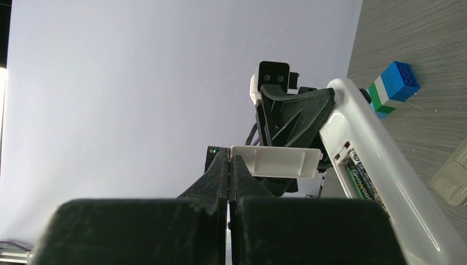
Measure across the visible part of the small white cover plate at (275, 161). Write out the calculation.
True span ≈ 1.9 cm
Edges: (274, 177), (276, 147)
Apparent span = √((276 − 274)² + (177 − 147)²) = 30 px
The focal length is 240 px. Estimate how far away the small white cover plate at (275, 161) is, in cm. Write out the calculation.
Depth = focal length × true span ÷ apparent span = 240 × 1.9 ÷ 30 = 15.2 cm
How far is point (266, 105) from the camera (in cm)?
26.0
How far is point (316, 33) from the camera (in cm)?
71.4
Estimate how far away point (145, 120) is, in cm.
70.1
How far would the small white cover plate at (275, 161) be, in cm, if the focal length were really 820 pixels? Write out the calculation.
Depth = focal length × true span ÷ apparent span = 820 × 1.9 ÷ 30 = 51.9 cm
